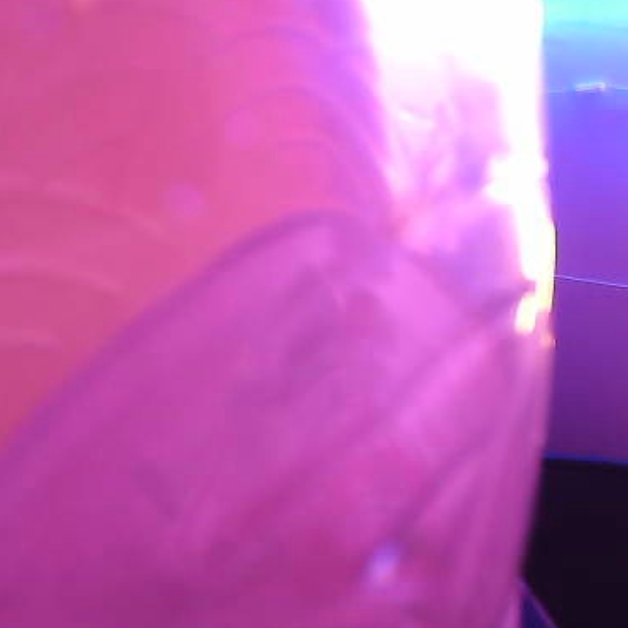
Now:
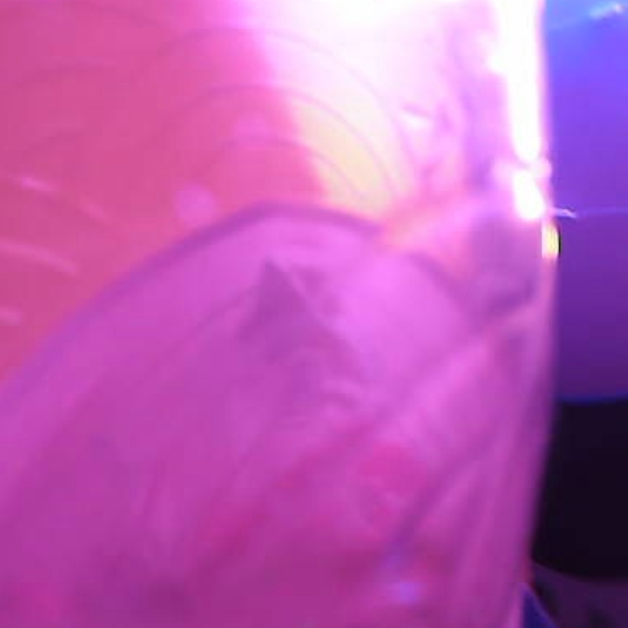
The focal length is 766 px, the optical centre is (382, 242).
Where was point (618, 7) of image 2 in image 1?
[605, 85]
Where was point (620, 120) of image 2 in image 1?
[585, 191]
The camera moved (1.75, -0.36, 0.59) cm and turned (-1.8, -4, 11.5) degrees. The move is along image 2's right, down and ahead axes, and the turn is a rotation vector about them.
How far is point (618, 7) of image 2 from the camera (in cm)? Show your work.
Same point in image 1: (605, 85)
Lens distortion: small
Corrected for the turn = (605, 85) rotated by (1.8, 4, -11.5) degrees = (626, 8)
Disparity in x = 626 − 618 = 8 px, too small to triangulate
Estimated depth ≈ 161.0 cm
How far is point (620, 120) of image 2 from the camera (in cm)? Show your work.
Same point in image 1: (585, 191)
Lens distortion: small
Corrected for the turn = (585, 191) rotated by (1.8, 4, -11.5) degrees = (627, 120)
Disparity in x = 627 − 620 = 7 px, too small to triangulate
Estimated depth ≈ 165.7 cm
